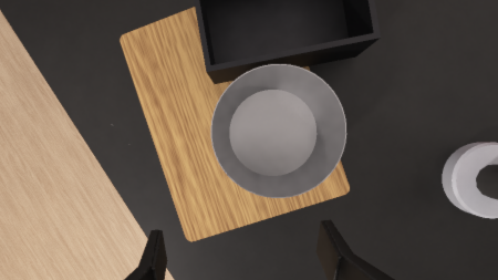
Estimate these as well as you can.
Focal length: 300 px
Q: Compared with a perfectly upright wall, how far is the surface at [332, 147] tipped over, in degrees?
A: about 10 degrees
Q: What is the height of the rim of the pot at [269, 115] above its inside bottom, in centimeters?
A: about 7.2 cm
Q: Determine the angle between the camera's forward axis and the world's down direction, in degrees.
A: about 0 degrees
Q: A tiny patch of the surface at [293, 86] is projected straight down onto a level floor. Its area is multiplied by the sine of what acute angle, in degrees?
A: about 14 degrees
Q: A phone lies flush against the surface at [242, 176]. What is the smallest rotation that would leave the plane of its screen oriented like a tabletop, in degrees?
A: about 79 degrees
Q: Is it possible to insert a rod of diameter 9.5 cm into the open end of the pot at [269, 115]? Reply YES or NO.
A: YES
